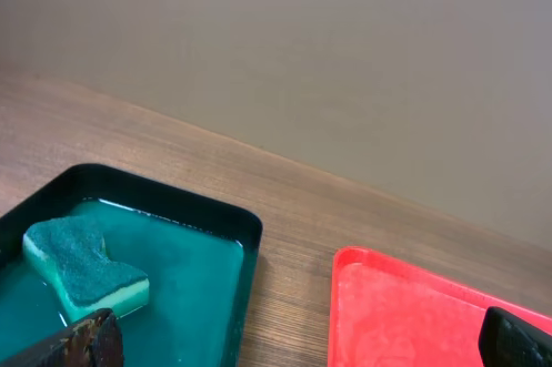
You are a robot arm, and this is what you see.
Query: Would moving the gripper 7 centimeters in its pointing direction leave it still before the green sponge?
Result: yes
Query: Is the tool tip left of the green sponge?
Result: no
